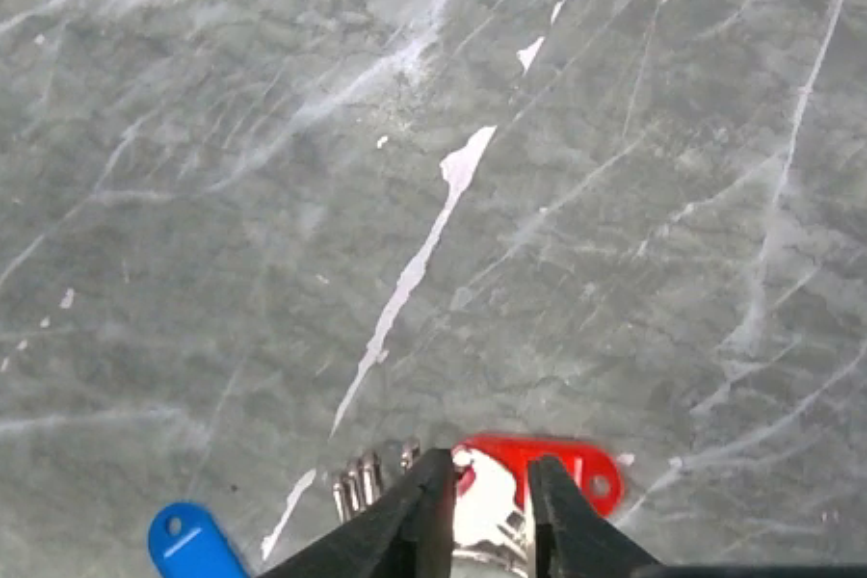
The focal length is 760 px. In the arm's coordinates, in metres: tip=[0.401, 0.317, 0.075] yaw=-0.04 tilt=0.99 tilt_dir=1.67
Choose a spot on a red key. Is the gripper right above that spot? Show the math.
Red key: at (596, 474)
Where the gripper would land: (553, 455)
Offset right in the picture ~ 0.012 m
Offset up in the picture ~ -0.005 m
Picture right, in the arm's axes = (cos(yaw), sin(yaw)) = (cos(-0.04), sin(-0.04)) = (0.999, -0.040)
Picture up, in the arm's axes = (-sin(yaw), cos(yaw)) = (0.040, 0.999)
Move = offset right * picture right + offset up * picture up = 0.012 * (0.999, -0.040) + (-0.005) * (0.040, 0.999) = (0.012, -0.005) m
Target = tip + move = (0.401, 0.317) + (0.012, -0.005) = (0.413, 0.312) m
Length of the move = sqrt(0.012**2 + (-0.005)**2) = 0.013 m
Lined up (within 0.02 m)? 0.013 < 0.02, so yes
